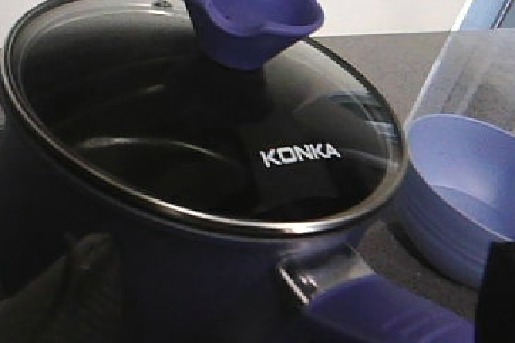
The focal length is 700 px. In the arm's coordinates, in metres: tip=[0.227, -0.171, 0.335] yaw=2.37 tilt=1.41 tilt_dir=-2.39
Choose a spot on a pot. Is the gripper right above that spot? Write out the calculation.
Pot: pixel (157, 266)
Going straight down, the gripper lands: below the picture
Error right in the picture ~ -0.021 m
Error up in the picture ~ 0.088 m
Picture right, in the arm's axes = (cos(yaw), sin(yaw)) = (cos(2.37), sin(2.37)) = (-0.717, 0.697)
Picture up, in the arm's axes = (-sin(yaw), cos(yaw)) = (-0.697, -0.717)
Move = error right * picture right + error up * picture up = -0.021 * (-0.717, 0.697) + 0.088 * (-0.697, -0.717) = (-0.046, -0.078) m
New position = tip + move = (0.227, -0.171) + (-0.046, -0.078) = (0.181, -0.249) m
Distance to move = sqrt((-0.046)**2 + (-0.078)**2) = 0.091 m
Lined up (within 0.02 m)? 0.091 >= 0.02, so no
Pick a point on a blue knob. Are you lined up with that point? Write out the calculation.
Blue knob: pixel (246, 10)
Going straight down, the gripper lands: below the picture
Error right in the picture ~ -0.013 m
Error up in the picture ~ 0.170 m
Picture right, in the arm's axes = (cos(yaw), sin(yaw)) = (cos(2.37), sin(2.37)) = (-0.717, 0.697)
Picture up, in the arm's axes = (-sin(yaw), cos(yaw)) = (-0.697, -0.717)
Move = error right * picture right + error up * picture up = -0.013 * (-0.717, 0.697) + 0.170 * (-0.697, -0.717) = (-0.109, -0.131) m
New position = tip + move = (0.227, -0.171) + (-0.109, -0.131) = (0.118, -0.302) m
Distance to move = sqrt((-0.109)**2 + (-0.131)**2) = 0.170 m
Lined up (within 0.02 m)? 0.170 >= 0.02, so no
